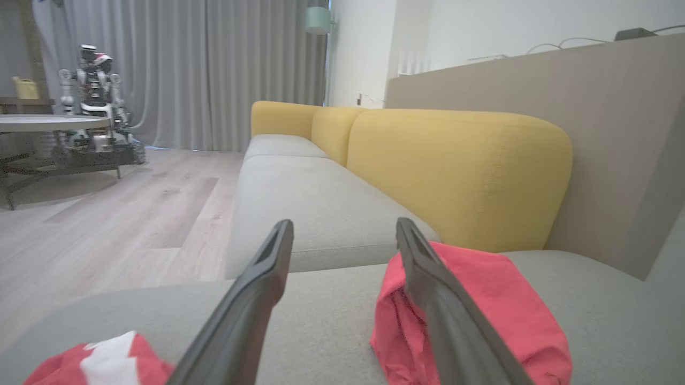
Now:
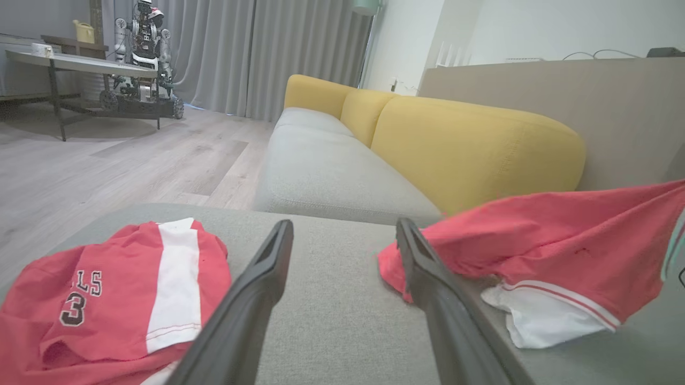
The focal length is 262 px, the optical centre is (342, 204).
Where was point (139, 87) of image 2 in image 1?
[93, 138]
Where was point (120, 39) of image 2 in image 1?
[66, 91]
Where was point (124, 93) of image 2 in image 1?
[79, 145]
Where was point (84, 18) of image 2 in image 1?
[25, 73]
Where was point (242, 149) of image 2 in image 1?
[213, 186]
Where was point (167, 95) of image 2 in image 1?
[125, 141]
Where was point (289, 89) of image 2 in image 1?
[254, 116]
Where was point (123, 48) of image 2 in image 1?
[70, 99]
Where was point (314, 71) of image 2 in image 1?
[277, 96]
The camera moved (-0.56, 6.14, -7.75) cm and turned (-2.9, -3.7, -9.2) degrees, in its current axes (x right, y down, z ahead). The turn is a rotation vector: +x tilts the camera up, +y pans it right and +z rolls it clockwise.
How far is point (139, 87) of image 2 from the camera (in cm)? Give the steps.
Same point in image 1: (93, 138)
Lens distortion: too large to triangulate
Depth by eye ≈ 229.9 cm
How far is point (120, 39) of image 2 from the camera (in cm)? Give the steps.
Same point in image 1: (66, 91)
Lens distortion: too large to triangulate
Depth by eye ≈ 206.3 cm
